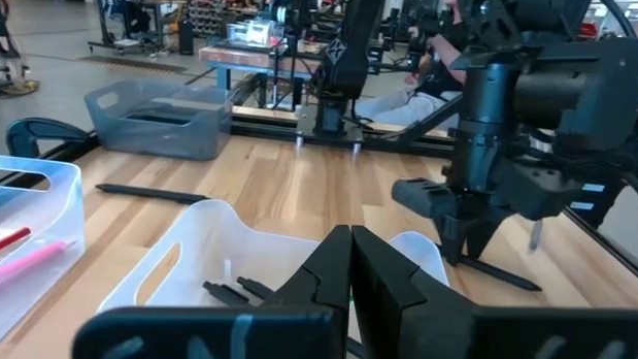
Depth-wise, of the spot at pixel (331, 222) and the spot at pixel (495, 126), the nearer is the spot at pixel (495, 126).
Between the spot at pixel (150, 40) and the spot at pixel (12, 207), the one lying at greater depth is the spot at pixel (150, 40).
Depth-wise, of the spot at pixel (188, 141) and the spot at pixel (40, 92), the nearer is the spot at pixel (188, 141).
Along the camera's viewing axis, the spot at pixel (124, 53) is 4787 mm out.
